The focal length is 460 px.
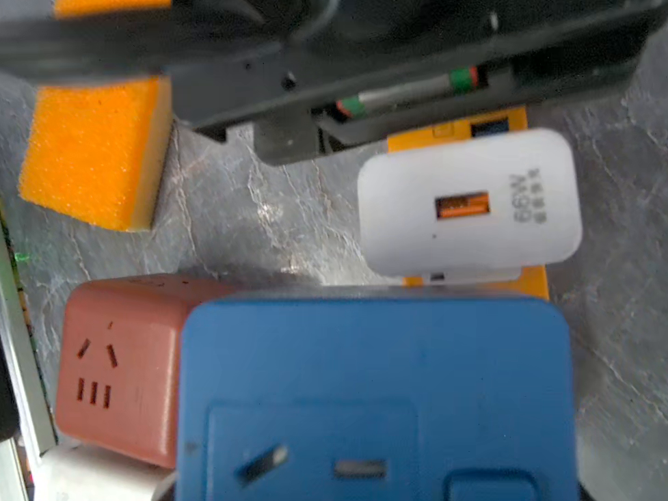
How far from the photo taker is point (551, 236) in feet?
0.315

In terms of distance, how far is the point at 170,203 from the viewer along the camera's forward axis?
0.754ft

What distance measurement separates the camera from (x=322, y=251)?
0.201 meters

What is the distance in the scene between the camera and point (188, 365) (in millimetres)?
75

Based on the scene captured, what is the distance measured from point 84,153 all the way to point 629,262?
0.784 feet

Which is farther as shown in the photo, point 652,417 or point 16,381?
point 16,381

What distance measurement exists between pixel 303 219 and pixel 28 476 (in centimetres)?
22.0

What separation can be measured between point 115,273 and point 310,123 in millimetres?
171

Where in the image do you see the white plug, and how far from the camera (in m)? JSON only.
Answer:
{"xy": [470, 208], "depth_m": 0.101}

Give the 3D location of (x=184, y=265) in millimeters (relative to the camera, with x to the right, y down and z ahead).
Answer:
(-71, 6, 228)

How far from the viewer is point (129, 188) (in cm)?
21.9

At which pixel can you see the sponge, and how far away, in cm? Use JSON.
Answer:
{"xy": [94, 143], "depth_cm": 22.3}

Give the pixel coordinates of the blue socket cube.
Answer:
[378, 447]

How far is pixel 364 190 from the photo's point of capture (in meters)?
0.114

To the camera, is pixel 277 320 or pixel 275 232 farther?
pixel 275 232

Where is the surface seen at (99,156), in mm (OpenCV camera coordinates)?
(-109, -42, 222)

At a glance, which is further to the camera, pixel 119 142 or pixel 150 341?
pixel 119 142

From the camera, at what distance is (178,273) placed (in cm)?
22.6

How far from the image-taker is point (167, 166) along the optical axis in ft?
0.755

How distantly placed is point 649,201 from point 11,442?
0.339 m
